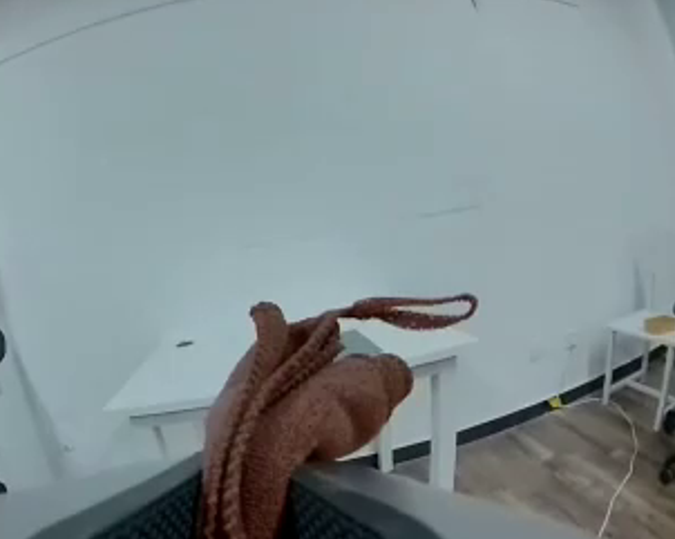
How far back from the lens is pixel column 365, row 45? I need it in m.
approx. 1.35 m
For my depth test, please say which of pixel column 72, row 511 and pixel column 499, row 287 is the farther object.
pixel column 499, row 287
What's the straight distance from pixel column 108, row 45 over to pixel column 117, row 27? I need it in m.
approx. 0.09 m
Quick sanity check: pixel column 376, row 253 more than 2 m out from the camera? (yes/no)
no
Distance, pixel column 376, row 253 to pixel column 499, row 287? I need it in m.
approx. 0.62 m
